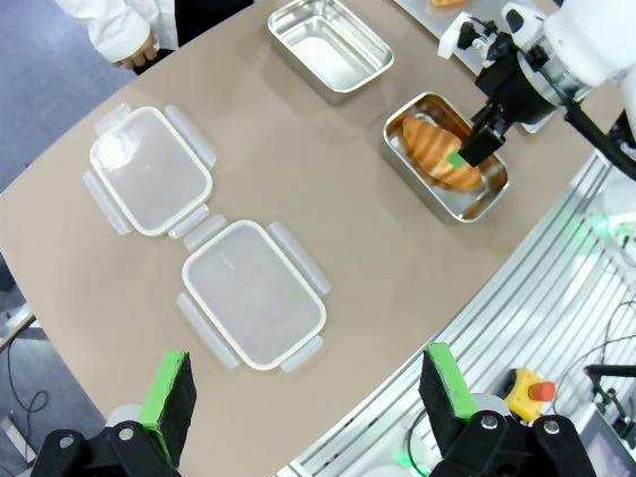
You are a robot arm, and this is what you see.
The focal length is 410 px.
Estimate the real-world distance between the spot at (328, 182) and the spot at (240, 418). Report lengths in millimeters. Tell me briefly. ~352 mm
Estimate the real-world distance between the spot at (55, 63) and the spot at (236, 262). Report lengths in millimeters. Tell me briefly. ~1690 mm
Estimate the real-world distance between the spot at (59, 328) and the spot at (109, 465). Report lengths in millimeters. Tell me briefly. ~530 mm
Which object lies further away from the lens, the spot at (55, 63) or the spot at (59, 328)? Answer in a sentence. The spot at (55, 63) is farther.
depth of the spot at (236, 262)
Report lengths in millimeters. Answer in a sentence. The spot at (236, 262) sits about 548 mm away.
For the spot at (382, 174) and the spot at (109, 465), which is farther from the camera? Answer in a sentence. The spot at (382, 174) is the farther one.
